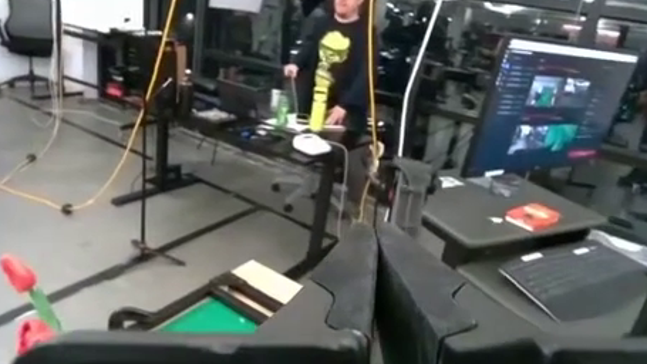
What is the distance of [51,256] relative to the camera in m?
2.43

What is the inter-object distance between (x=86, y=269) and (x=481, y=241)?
81.34 inches

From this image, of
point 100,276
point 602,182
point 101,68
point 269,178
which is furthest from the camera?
point 101,68

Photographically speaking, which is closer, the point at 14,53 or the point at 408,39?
the point at 408,39

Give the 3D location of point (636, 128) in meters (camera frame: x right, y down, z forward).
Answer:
(1.960, -0.334, 2.835)

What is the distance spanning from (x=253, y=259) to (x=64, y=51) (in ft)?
11.87

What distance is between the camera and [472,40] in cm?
324.2

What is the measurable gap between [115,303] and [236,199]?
1353 mm

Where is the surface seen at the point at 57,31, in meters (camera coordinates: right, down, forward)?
(-2.688, -1.516, 4.594)

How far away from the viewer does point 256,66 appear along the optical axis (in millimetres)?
3954

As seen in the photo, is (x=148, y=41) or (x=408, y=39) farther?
(x=408, y=39)

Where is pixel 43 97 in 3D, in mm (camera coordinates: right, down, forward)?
(-2958, -894, 4819)

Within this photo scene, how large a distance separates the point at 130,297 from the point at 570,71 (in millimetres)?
2080

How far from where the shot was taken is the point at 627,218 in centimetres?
312.6

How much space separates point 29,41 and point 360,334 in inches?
226.74

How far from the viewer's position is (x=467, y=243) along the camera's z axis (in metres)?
1.10

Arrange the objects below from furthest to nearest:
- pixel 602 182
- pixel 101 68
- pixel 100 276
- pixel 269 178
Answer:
pixel 101 68 > pixel 269 178 > pixel 602 182 > pixel 100 276

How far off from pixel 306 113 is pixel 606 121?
170.0cm

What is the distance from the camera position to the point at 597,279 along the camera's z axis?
3.582ft

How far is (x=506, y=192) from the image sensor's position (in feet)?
4.50

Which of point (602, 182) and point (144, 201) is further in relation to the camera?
point (602, 182)

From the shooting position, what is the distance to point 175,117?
8.391 ft

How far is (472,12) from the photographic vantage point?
3.19 metres
